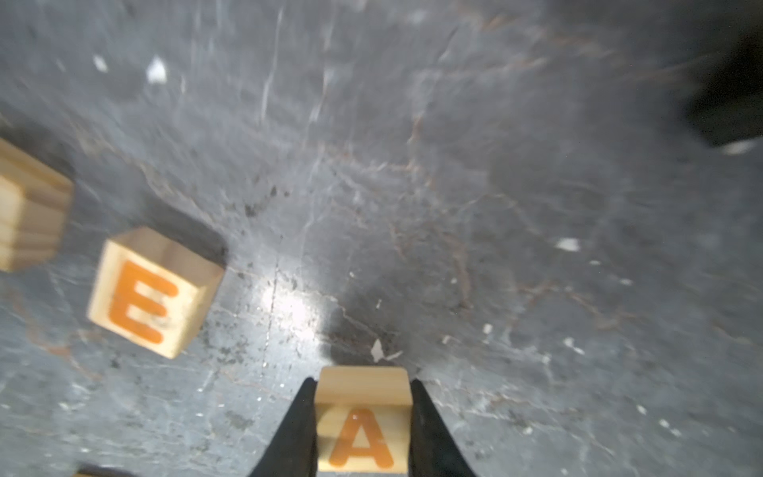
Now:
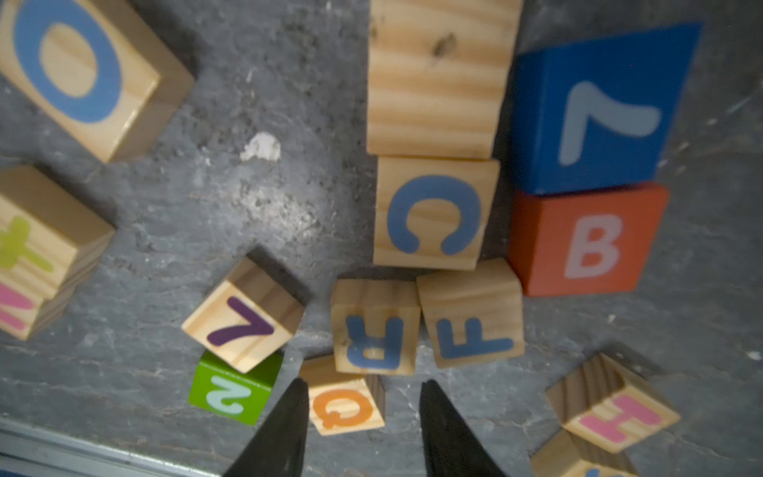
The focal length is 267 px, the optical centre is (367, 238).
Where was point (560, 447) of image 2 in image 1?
out of view
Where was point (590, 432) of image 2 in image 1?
out of view
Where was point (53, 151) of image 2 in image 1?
out of view
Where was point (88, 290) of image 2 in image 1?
out of view
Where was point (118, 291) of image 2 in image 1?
out of view
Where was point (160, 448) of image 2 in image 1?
out of view
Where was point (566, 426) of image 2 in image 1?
out of view
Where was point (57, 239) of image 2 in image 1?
out of view
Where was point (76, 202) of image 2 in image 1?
out of view
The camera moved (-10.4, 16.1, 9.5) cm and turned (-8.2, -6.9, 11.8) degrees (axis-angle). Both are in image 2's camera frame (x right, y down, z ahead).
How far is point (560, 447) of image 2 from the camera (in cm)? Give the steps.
Match in image 1: out of view, so can't triangulate
Depth by eye ≈ 12.5 cm
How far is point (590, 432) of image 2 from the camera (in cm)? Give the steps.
Match in image 1: out of view, so can't triangulate
Depth by eye ≈ 10.6 cm
